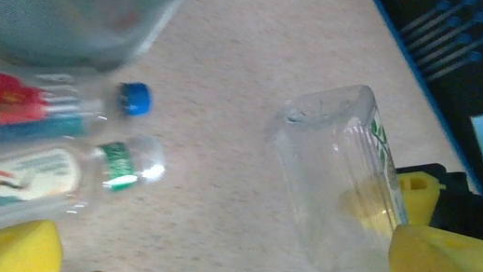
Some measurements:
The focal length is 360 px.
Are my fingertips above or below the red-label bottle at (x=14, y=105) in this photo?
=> below
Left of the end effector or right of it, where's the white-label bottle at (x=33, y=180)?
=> left
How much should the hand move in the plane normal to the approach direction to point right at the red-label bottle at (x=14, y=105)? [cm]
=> 14.9 left; 4.1 down
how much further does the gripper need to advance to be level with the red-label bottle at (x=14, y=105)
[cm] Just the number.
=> 15.8
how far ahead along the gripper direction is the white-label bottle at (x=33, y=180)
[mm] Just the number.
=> 121
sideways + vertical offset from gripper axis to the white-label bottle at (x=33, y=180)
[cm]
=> 12.6 left; 7.7 down
